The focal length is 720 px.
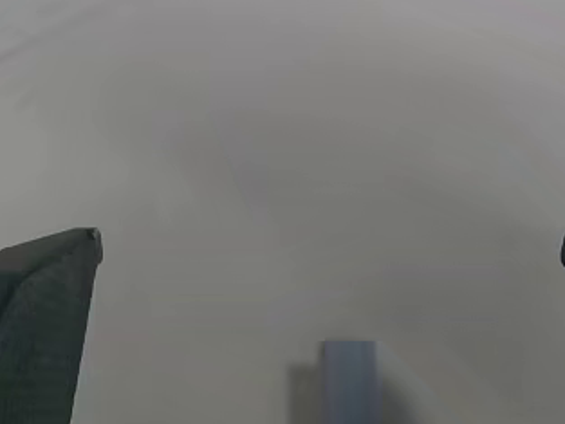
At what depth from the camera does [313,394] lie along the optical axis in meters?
0.133

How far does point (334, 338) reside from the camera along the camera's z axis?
139mm

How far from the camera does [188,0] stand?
0.707 feet

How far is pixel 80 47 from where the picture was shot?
0.203 meters

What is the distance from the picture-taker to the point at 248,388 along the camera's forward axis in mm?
134

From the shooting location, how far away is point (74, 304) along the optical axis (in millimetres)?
91

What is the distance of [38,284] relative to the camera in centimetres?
7.8
